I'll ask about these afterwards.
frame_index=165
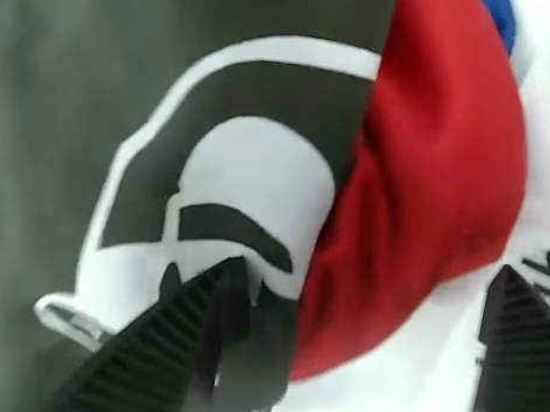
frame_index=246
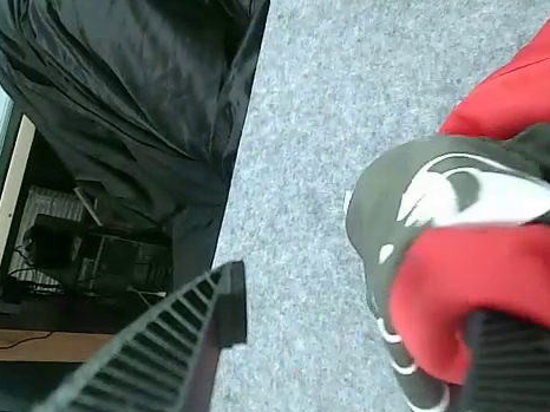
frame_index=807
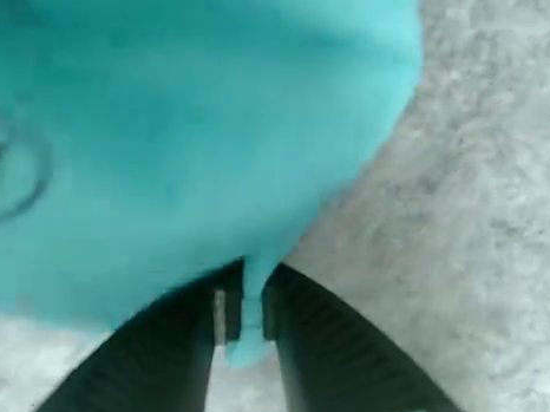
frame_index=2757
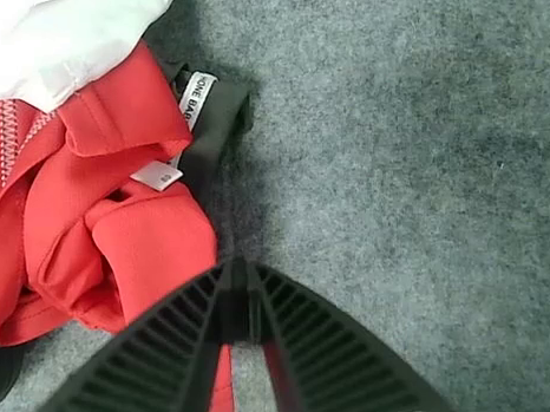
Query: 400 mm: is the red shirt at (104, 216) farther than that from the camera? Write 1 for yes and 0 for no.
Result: 0
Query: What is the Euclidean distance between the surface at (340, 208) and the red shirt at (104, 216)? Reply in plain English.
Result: 110 mm or so.
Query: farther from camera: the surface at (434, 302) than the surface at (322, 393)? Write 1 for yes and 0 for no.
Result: 1
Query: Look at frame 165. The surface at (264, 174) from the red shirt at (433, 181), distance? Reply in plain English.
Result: Around 48 mm.
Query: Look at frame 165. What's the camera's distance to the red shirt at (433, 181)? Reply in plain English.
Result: It's roughly 152 mm from the lens.
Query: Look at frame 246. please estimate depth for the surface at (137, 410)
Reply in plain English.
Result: It's 88 mm away.
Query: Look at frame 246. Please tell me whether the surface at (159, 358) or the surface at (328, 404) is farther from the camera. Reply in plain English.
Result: I think the surface at (328, 404).
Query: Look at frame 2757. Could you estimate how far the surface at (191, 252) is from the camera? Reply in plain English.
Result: Its depth is about 188 mm.
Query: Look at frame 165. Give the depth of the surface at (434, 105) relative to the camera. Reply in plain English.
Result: Estimated at 149 mm.
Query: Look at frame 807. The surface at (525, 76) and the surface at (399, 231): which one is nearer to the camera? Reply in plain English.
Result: I'd say the surface at (525, 76).
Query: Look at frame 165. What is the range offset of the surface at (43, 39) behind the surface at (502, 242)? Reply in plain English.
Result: The gap is 25 mm.
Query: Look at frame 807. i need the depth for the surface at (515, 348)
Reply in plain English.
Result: It's roughly 169 mm from the lens.
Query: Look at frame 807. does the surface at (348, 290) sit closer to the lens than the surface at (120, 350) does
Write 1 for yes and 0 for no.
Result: 0
